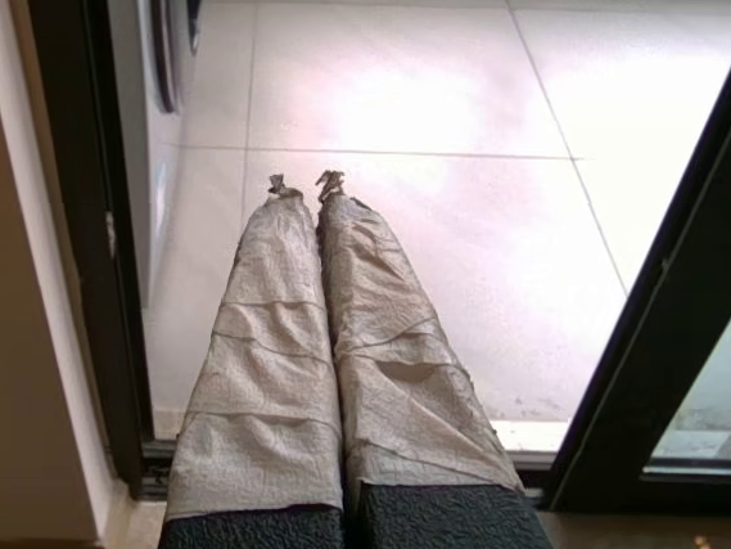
What's the distance from my viewpoint to point column 636, row 192 in cm? Digits only.
160
Compute the norm of the vector from point column 610, row 215 to point column 450, row 188. [cm] Digits only.
28
Give me the direct distance from point column 239, row 14 to point column 475, row 39. [cm] Digits only.
53
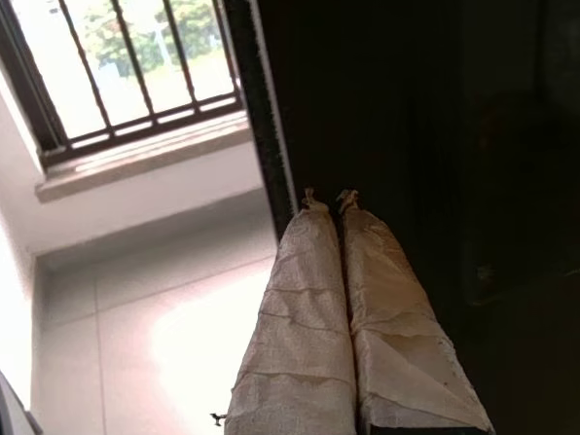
What's the distance from my viewpoint to point column 150, row 365 in cm? Digits only.
154
Compute the norm of the vector from point column 114, row 337 to point column 150, row 365. [cm] Digits only.
16
Give me the direct distance from point column 106, row 259 to point column 43, row 328. [cm] Digits only.
29
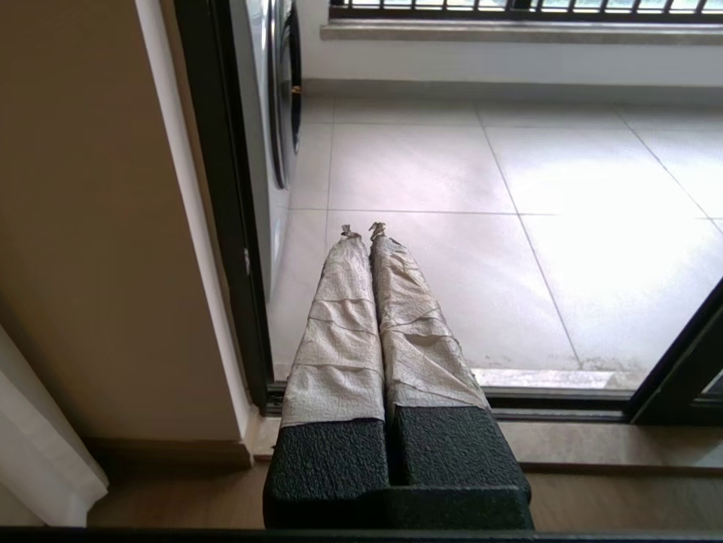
What's the distance from my viewpoint to point column 388, row 124 in cm? Digits only.
196
Compute the norm of the vector from point column 227, row 404 to point column 667, row 459. [cm] Digits only.
82
Give me the direct distance from point column 220, row 443 to point column 596, row 89. [cm] Digits only.
216
